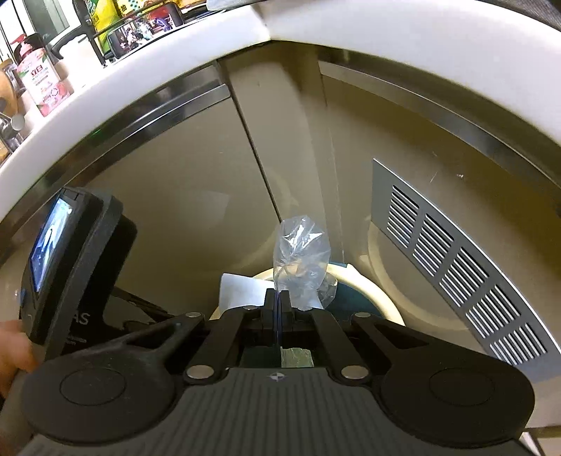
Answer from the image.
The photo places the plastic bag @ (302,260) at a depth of 162 mm.
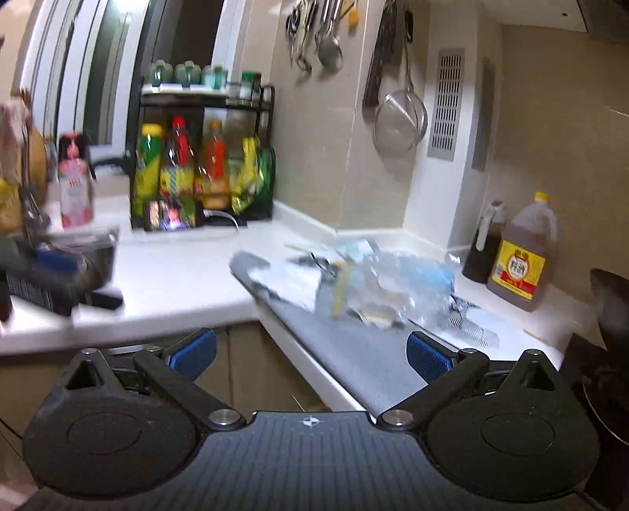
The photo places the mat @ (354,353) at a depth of 338 mm.
